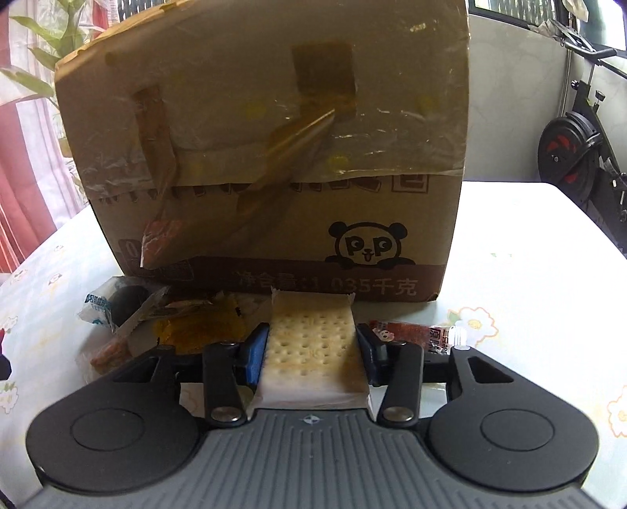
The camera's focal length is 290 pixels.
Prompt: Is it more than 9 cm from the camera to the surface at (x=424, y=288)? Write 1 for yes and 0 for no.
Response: 1

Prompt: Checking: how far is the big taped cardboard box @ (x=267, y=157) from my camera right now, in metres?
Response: 0.147 m

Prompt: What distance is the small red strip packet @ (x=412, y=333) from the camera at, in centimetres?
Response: 17.4 cm

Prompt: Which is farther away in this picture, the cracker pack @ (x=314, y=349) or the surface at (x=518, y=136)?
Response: The surface at (x=518, y=136)

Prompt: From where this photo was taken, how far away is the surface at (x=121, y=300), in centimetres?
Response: 20.2 cm

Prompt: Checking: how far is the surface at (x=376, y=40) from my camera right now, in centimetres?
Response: 10.3 cm

